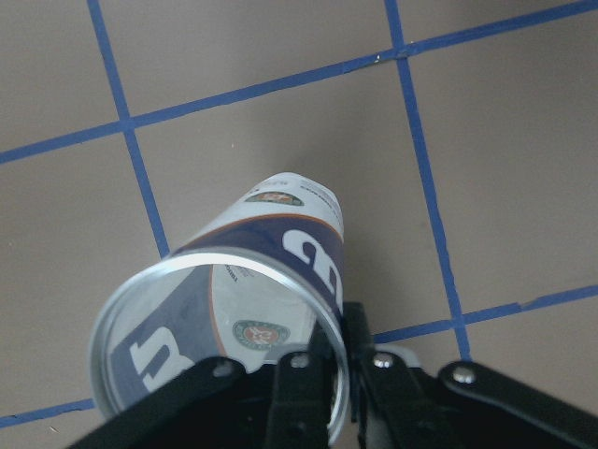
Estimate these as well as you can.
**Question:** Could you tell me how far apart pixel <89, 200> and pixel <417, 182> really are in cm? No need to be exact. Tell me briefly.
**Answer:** 30 cm or so.

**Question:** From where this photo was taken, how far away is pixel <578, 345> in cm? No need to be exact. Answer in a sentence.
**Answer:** I'd say 39 cm.

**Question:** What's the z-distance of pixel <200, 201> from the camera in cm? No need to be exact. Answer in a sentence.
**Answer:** I'd say 39 cm.

